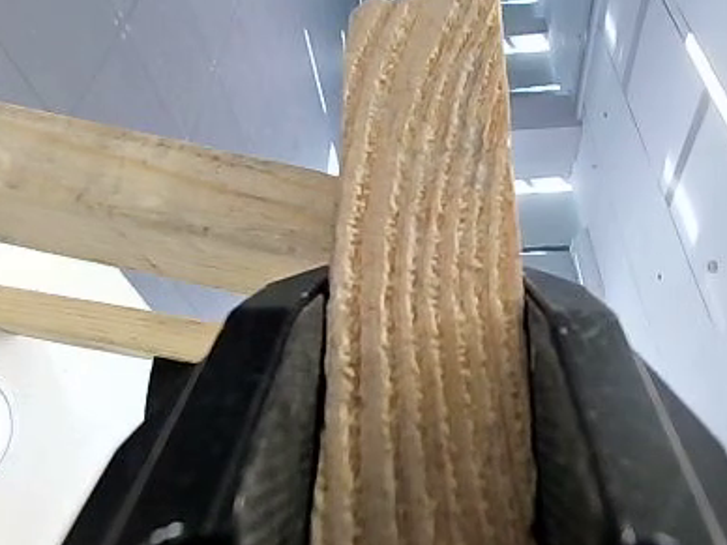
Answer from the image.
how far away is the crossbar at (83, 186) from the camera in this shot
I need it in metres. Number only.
0.115
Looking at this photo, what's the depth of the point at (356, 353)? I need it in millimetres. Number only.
75
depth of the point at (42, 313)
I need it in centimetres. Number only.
32.2
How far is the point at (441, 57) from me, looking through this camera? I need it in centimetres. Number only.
9.7
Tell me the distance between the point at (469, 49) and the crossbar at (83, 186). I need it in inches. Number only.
3.0
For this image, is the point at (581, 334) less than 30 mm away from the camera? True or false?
false
